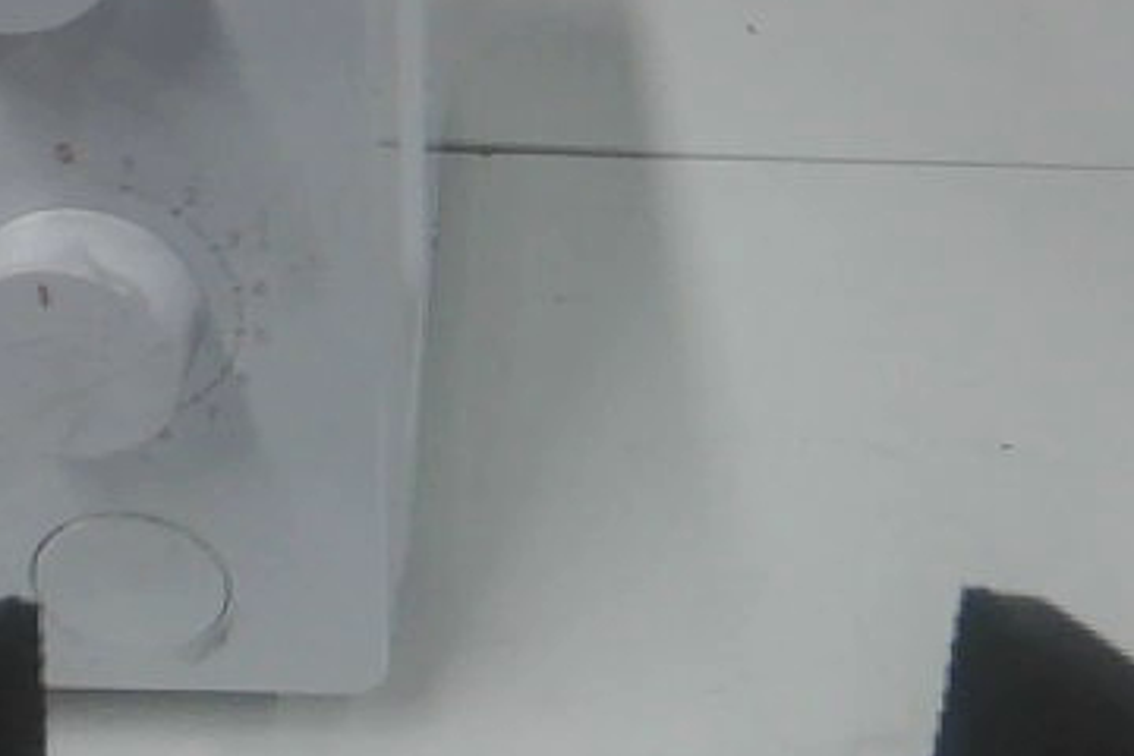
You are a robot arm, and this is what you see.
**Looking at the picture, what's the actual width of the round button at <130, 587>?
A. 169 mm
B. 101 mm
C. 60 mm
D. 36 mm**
D. 36 mm

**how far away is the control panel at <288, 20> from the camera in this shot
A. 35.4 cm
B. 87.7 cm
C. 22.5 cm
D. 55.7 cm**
C. 22.5 cm

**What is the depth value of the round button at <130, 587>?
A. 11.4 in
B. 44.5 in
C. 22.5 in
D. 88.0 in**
A. 11.4 in

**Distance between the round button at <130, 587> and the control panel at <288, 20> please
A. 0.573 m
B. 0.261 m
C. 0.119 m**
C. 0.119 m

